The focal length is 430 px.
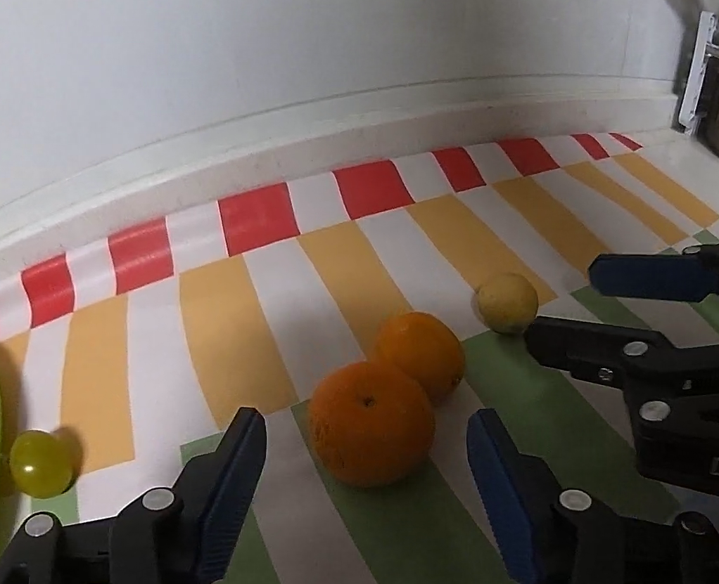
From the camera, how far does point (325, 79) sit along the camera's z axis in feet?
0.821

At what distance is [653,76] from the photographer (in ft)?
1.221

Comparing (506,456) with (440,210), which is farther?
(440,210)

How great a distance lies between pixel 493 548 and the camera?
0.119 meters

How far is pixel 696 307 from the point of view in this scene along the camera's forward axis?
19.4cm

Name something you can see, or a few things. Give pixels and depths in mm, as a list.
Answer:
- yellow lemon (505,301): 178 mm
- smaller orange (423,353): 152 mm
- green grape (37,461): 123 mm
- white backsplash wall (266,41): 218 mm

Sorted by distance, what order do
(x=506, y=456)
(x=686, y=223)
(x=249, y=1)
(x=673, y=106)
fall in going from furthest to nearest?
1. (x=673, y=106)
2. (x=686, y=223)
3. (x=249, y=1)
4. (x=506, y=456)

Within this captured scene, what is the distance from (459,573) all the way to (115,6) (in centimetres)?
29.5

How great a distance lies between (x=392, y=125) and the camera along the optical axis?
0.896 feet

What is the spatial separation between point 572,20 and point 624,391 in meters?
0.343

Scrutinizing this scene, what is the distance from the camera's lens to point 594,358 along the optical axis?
0.388 feet

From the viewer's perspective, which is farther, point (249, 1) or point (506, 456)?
point (249, 1)

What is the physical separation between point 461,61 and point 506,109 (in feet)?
0.174

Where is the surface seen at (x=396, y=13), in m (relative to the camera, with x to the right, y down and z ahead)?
(0.023, -0.181, 0.237)

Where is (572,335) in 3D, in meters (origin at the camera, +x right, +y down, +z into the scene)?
(0.069, 0.014, 0.127)

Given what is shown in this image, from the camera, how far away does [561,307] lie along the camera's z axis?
20.0cm

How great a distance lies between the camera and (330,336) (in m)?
0.193

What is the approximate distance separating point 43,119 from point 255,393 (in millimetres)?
196
